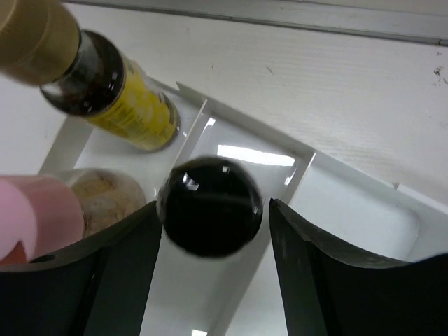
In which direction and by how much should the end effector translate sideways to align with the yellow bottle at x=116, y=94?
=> Left 4.0 cm
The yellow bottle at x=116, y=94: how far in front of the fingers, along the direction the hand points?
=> 1.7 cm
